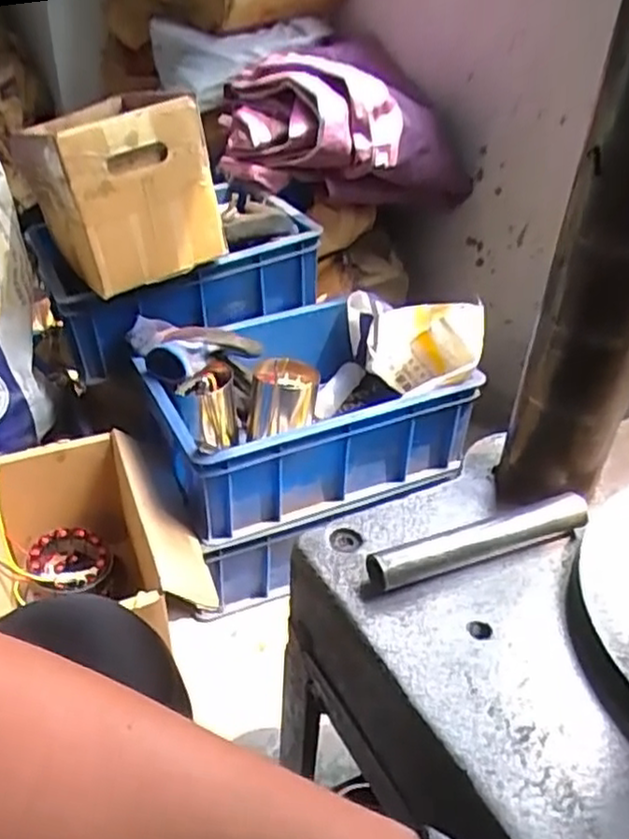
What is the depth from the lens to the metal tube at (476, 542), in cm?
44.9
